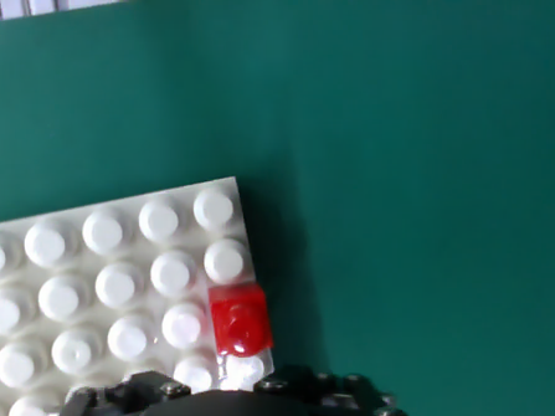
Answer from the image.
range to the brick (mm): 307
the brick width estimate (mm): 31
